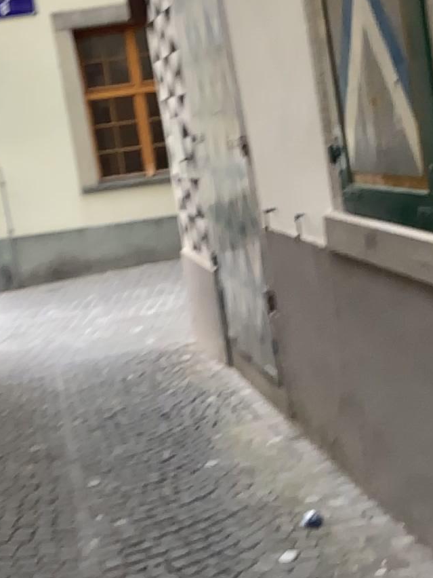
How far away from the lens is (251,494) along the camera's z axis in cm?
441

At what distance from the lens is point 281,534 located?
12.8 ft

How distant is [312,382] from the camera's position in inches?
185

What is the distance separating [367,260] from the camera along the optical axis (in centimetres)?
354

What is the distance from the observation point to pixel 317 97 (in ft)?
12.3

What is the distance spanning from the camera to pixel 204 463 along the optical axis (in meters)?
4.92

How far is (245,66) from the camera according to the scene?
15.6 feet
